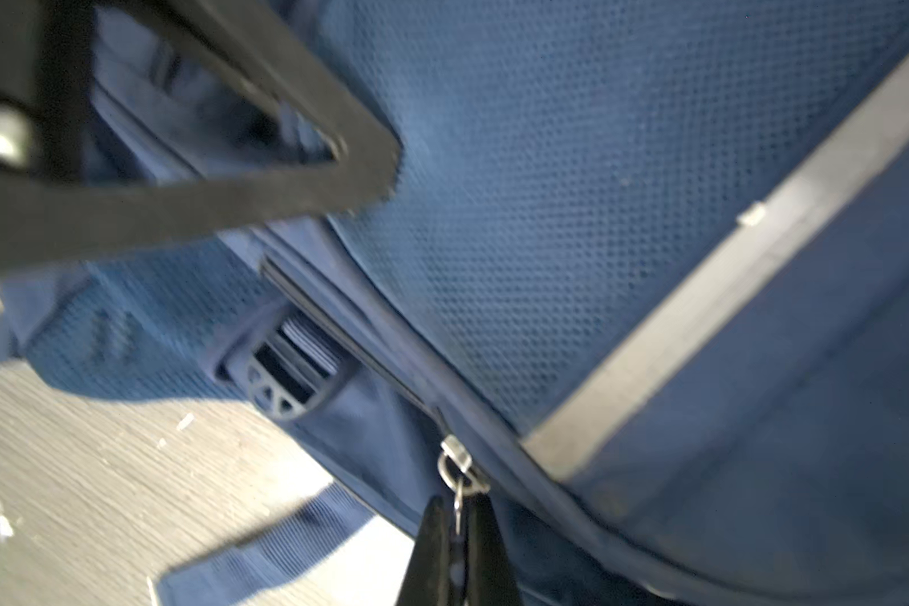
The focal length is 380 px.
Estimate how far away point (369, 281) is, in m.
0.09
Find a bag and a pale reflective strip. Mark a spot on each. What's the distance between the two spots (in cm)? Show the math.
Bag: at (685, 276), depth ≈ 7.2 cm
Pale reflective strip: at (898, 108), depth ≈ 6.5 cm
Difference in the image plane ≈ 4.1 cm
Depth difference = 7.2 - 6.5 = 0.7 cm
Total distance = √(difference in the image plane² + depth difference²) = √(4.1² + 0.7²) = 4.2 cm
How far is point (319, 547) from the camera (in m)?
0.17
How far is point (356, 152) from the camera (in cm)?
7.7
